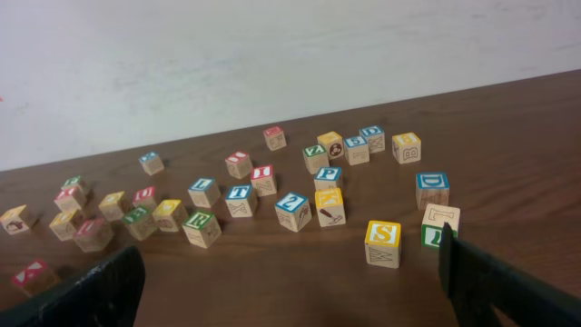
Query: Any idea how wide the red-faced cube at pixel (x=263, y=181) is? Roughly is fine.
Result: 3 cm
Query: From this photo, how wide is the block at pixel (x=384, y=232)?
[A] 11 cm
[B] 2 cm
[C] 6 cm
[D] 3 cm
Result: D
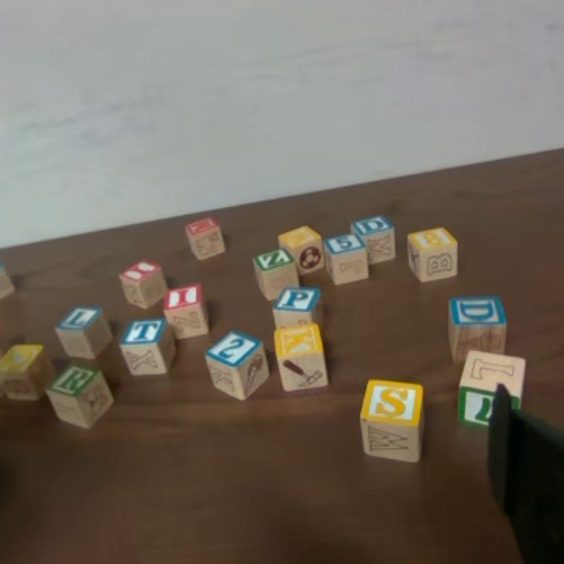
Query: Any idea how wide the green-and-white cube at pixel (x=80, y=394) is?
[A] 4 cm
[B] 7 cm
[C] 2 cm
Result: A
